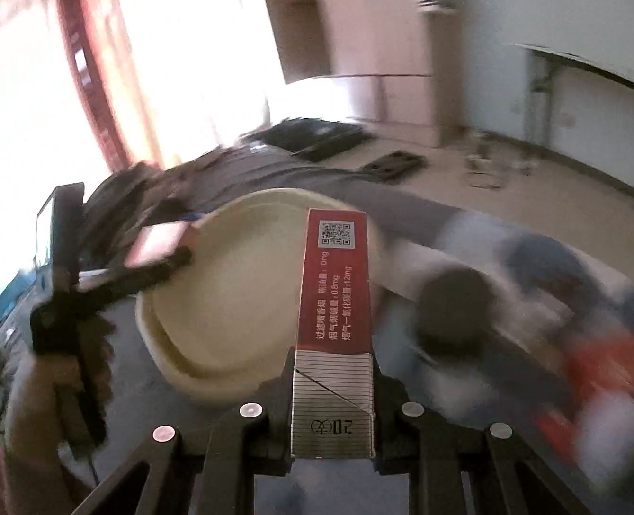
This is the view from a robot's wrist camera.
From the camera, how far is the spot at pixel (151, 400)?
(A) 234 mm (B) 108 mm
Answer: A
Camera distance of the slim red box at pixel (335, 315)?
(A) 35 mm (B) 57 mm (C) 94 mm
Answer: C
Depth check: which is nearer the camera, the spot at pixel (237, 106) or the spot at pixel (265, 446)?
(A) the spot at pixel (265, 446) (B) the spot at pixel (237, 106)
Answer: A
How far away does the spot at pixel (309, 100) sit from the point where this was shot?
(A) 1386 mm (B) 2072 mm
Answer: B
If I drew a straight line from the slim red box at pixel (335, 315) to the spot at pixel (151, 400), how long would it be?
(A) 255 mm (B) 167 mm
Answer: A
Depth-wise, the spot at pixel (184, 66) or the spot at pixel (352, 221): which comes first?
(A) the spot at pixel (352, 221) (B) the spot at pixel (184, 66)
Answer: A
